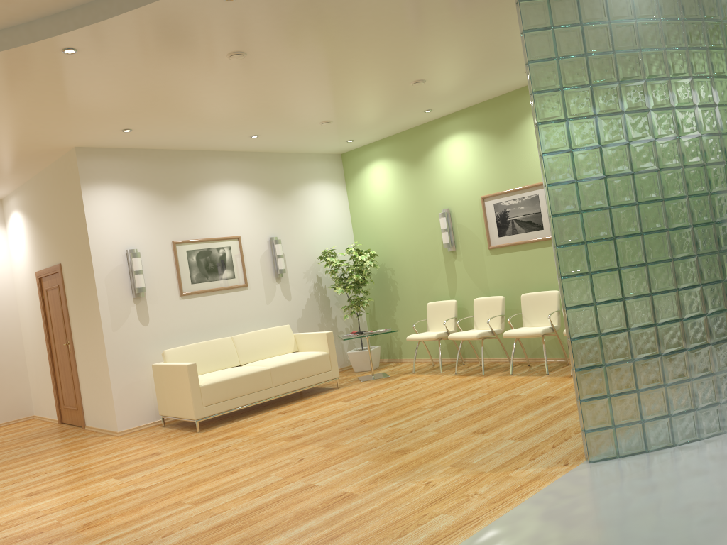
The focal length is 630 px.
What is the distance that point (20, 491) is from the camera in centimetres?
545

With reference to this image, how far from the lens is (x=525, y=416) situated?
540 centimetres

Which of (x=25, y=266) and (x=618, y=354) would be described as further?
(x=25, y=266)

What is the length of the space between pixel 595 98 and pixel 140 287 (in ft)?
17.9

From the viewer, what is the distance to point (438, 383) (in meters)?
7.43

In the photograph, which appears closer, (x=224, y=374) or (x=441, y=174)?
(x=224, y=374)

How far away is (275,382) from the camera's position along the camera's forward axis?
24.5 ft

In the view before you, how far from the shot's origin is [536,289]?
25.4 feet

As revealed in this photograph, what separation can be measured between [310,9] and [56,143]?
3.91 m

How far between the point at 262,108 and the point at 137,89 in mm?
1511

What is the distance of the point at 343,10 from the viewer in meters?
4.63

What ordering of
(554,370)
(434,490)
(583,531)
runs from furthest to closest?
1. (554,370)
2. (434,490)
3. (583,531)

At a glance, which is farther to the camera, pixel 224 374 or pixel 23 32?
pixel 224 374

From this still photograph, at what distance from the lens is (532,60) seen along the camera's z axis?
4.03 meters

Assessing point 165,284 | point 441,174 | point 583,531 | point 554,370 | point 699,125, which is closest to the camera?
point 583,531

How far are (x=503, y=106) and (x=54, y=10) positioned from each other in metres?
5.22

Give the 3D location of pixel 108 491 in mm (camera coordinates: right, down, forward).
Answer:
(-2040, 1755, 5046)

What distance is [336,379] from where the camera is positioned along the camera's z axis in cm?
812

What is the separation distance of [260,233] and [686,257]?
5.88 metres

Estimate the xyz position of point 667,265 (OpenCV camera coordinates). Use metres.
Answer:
(1.99, -0.04, 4.13)

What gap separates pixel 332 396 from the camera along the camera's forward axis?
7.65 metres

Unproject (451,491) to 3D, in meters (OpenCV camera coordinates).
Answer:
(0.55, 1.36, 3.91)

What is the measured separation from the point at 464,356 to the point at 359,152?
11.5 ft
